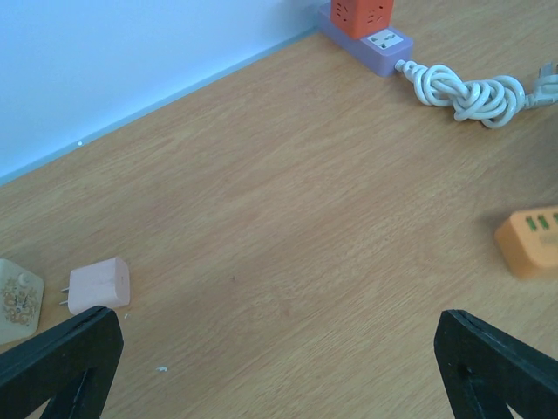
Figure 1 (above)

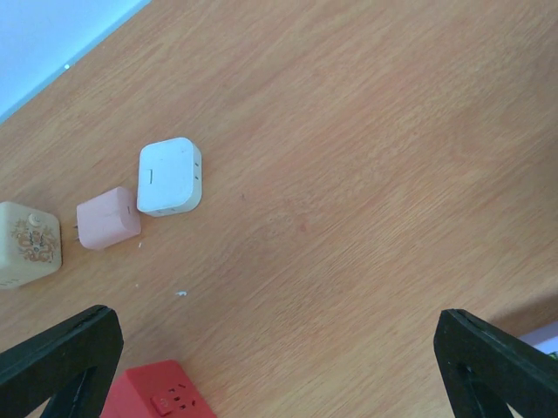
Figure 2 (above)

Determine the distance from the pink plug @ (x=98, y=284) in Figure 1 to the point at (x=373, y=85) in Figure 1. 15.1 inches
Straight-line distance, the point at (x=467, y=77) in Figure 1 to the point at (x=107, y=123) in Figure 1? 18.8 inches
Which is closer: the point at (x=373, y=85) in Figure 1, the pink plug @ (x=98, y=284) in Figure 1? The pink plug @ (x=98, y=284) in Figure 1
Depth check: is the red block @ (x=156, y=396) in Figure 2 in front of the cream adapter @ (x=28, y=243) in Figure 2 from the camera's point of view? Yes
